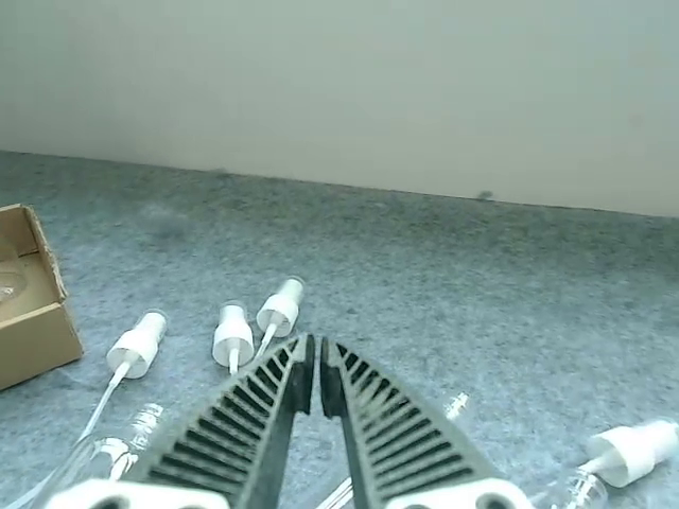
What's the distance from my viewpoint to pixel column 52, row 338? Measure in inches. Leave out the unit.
10.4
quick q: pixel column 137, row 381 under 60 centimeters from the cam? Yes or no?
Yes
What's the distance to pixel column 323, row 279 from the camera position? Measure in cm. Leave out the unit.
35.1
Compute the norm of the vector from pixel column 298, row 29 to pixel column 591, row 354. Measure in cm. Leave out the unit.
33.9
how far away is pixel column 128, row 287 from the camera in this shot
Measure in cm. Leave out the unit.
34.2
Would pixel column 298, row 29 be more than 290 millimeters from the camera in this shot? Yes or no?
Yes
